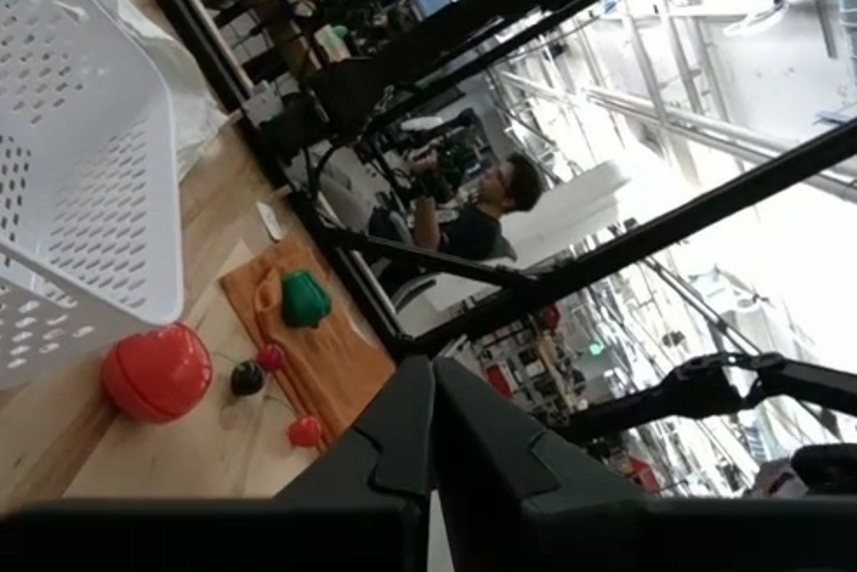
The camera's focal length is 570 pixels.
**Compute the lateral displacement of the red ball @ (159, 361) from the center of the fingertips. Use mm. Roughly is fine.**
129 millimetres left

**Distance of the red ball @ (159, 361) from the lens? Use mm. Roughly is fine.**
291 millimetres

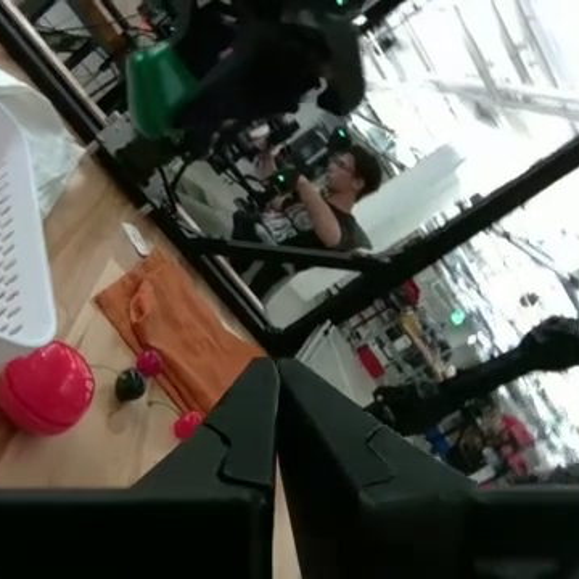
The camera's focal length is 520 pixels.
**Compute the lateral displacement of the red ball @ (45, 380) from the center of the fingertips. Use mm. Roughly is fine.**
119 millimetres left

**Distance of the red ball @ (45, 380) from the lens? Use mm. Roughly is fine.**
294 millimetres

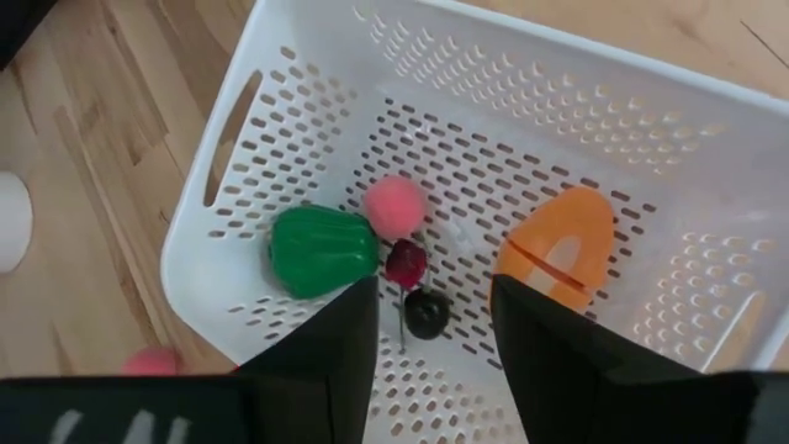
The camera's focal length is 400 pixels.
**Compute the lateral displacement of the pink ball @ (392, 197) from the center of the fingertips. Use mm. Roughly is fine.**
16 millimetres left

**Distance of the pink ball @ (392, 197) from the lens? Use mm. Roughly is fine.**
197 millimetres

